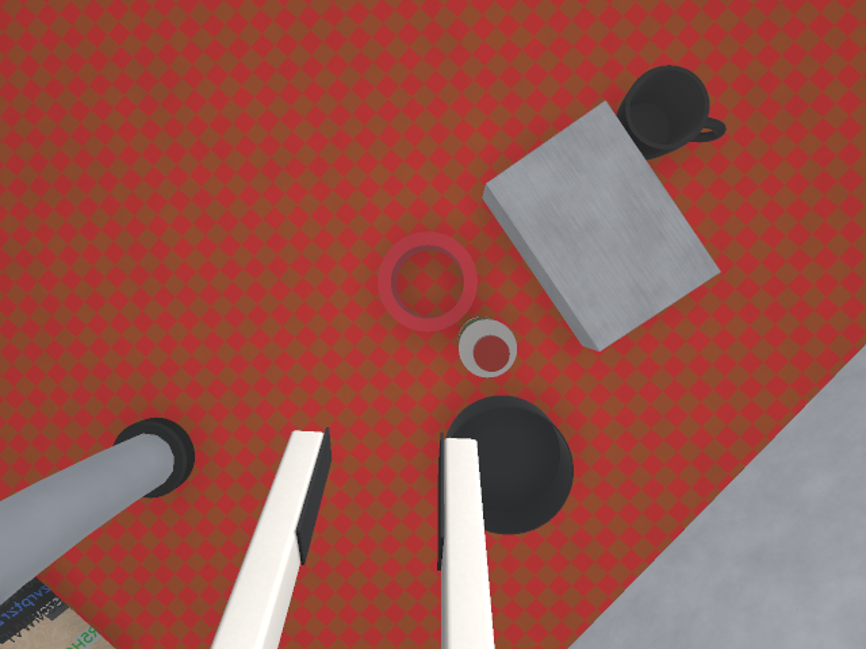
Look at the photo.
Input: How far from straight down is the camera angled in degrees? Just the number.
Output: 4
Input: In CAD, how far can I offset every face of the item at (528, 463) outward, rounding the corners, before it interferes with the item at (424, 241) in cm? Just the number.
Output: 9
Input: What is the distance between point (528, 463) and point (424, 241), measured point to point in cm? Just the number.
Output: 28
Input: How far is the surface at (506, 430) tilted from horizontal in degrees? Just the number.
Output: 0
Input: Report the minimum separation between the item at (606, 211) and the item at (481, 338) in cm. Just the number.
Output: 6
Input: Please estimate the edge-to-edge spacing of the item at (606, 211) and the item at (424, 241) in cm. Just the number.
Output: 5
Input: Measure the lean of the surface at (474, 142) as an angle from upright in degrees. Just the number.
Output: 90
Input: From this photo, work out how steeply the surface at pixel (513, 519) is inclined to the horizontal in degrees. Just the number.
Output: 90
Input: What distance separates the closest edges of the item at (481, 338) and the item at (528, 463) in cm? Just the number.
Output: 4
